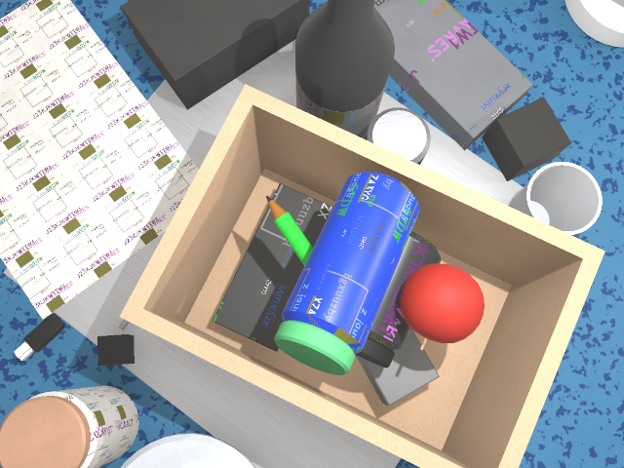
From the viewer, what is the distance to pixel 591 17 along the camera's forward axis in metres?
0.676

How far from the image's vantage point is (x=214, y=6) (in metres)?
0.624

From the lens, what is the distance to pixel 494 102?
64.5 cm

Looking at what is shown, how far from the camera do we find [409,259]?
1.729ft

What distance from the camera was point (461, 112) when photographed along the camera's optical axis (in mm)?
642

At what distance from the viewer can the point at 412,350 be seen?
580mm

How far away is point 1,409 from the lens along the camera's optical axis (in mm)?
619

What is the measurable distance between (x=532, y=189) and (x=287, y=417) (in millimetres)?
323

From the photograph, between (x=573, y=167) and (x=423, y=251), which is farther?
(x=573, y=167)

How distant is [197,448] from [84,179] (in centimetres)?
29.0

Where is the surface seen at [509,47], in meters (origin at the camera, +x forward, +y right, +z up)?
(0.699, 0.213, 0.201)

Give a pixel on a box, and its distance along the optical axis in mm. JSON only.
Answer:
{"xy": [450, 67], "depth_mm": 651}

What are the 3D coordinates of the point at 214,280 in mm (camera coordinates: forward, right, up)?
(642, -97, -46)

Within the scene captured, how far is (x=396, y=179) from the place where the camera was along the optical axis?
1.610 ft

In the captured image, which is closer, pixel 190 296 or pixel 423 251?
pixel 423 251

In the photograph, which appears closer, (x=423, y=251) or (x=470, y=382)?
(x=423, y=251)

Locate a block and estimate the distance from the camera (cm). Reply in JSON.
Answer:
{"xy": [526, 138], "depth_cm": 62.3}

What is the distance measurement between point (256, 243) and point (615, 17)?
43.6cm

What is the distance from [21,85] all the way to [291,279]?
35.4cm
